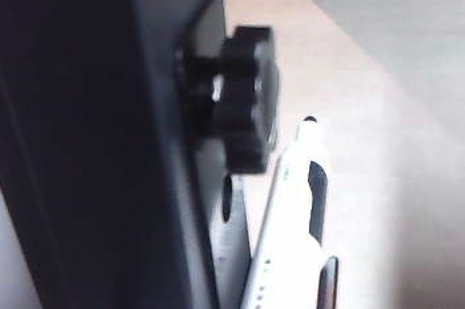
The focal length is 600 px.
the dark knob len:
2.3 cm
